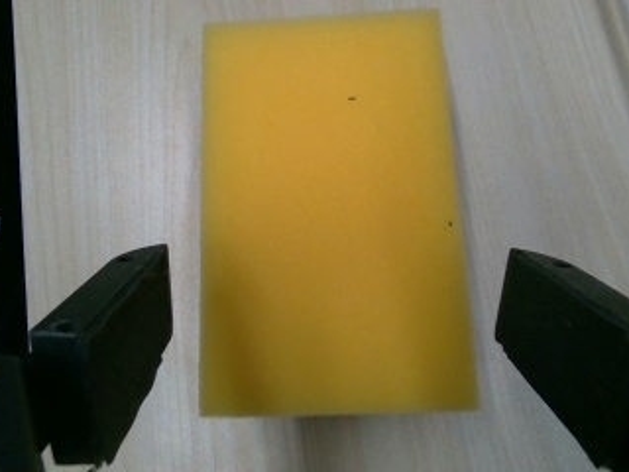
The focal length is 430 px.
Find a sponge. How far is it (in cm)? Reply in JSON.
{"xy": [335, 211], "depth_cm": 11.4}
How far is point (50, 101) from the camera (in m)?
0.165
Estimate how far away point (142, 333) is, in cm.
8.0
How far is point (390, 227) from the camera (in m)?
0.112
